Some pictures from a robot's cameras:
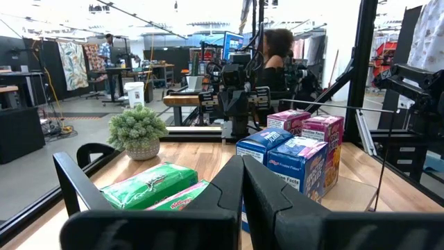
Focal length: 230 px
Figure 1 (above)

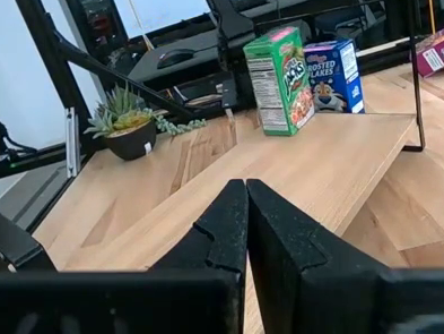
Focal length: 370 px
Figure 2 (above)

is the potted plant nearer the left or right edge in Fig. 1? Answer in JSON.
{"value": "left"}
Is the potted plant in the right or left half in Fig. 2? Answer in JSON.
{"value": "left"}
